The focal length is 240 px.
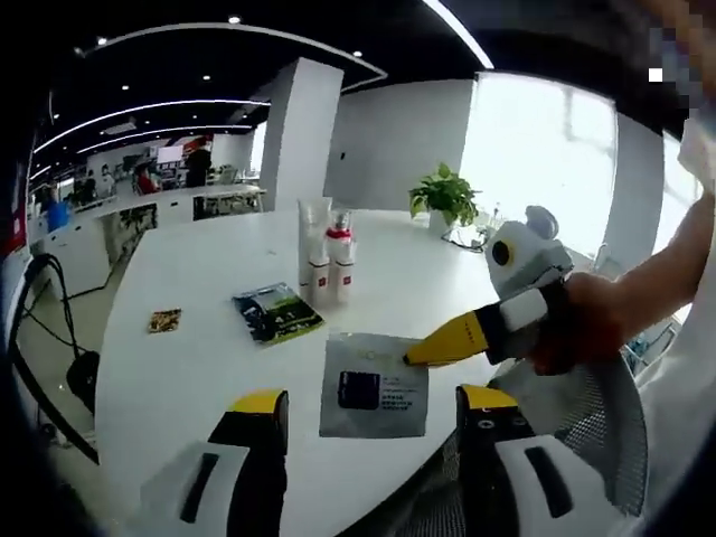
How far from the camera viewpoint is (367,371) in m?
0.127

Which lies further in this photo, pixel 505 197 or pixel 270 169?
pixel 270 169

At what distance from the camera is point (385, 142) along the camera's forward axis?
9.359ft

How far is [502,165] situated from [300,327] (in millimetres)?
2628

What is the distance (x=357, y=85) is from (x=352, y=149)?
1.149m

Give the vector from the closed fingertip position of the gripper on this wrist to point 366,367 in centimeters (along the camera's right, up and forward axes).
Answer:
(0.1, 0.2, 0.4)

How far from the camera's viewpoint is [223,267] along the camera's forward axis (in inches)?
19.14

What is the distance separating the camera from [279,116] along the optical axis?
2.218 metres

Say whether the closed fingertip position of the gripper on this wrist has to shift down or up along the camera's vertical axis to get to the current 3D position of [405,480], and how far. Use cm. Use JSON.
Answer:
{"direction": "down", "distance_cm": 13.8}

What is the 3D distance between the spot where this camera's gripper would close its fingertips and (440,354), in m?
0.045

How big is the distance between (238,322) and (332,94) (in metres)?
3.177

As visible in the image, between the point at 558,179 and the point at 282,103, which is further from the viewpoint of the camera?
the point at 282,103

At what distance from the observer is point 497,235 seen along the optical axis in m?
0.198

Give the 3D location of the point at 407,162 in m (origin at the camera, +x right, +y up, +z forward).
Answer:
(0.499, 1.524, 2.723)

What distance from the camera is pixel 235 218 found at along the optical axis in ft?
3.013

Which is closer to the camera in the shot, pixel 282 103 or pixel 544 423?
pixel 544 423

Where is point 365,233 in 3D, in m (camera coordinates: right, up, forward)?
(-0.014, 0.197, 0.942)

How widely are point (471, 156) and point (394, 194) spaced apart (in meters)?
1.142

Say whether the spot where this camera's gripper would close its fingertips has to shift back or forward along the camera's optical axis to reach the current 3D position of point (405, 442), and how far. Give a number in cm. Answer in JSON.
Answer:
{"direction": "forward", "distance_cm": 8.2}

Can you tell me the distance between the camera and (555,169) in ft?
5.325

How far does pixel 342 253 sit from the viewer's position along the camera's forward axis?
0.396m

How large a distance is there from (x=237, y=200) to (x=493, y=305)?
4534 mm

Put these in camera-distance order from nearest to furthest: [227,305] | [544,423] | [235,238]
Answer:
1. [544,423]
2. [227,305]
3. [235,238]

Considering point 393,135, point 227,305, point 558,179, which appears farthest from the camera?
point 393,135

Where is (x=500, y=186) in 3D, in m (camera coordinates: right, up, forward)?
(1.410, 1.024, 2.096)

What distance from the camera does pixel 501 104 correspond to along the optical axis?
1.760 meters

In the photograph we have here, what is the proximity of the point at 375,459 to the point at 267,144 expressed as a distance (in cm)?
332.3
